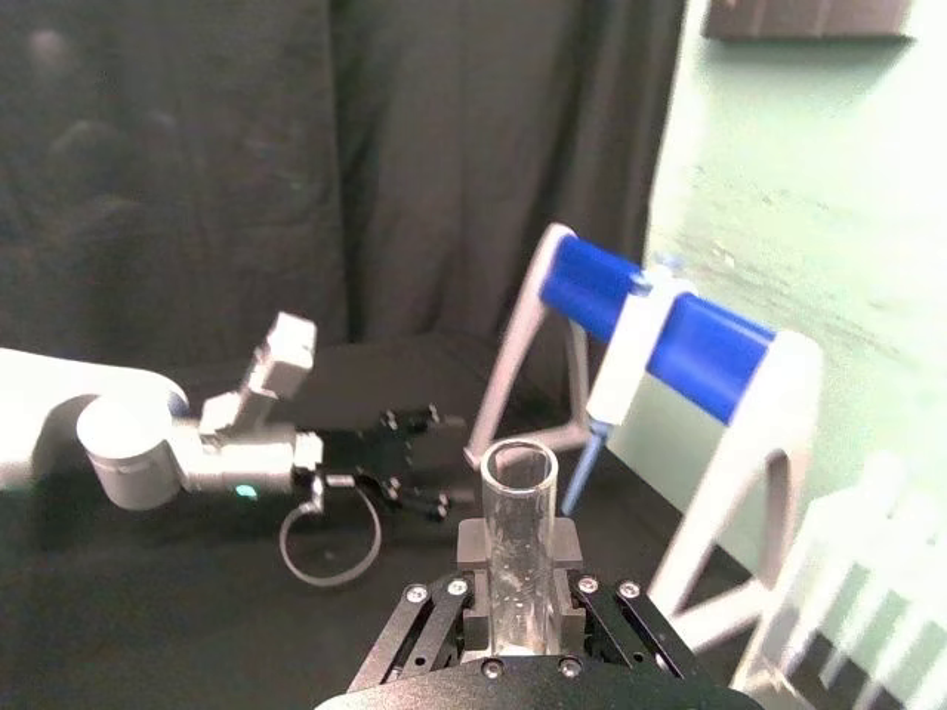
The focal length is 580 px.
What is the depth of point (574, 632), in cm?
13.4
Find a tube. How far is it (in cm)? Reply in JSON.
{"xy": [518, 466], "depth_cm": 14.0}
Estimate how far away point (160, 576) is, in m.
0.497
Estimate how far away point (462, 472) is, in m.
0.656
